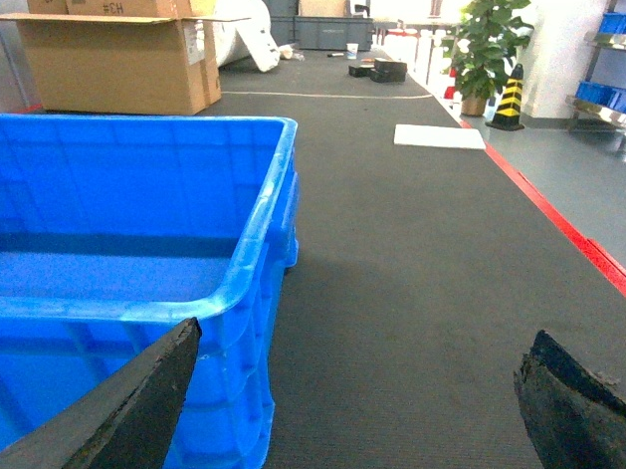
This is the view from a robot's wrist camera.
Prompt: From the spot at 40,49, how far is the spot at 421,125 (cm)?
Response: around 107.3 centimetres

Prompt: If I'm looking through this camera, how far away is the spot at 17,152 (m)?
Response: around 0.481 metres

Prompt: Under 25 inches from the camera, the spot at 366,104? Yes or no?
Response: no

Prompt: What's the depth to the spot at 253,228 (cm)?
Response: around 25.3 centimetres

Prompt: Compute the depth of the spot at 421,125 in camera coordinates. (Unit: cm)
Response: around 110.6 centimetres

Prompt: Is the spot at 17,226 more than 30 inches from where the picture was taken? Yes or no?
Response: no

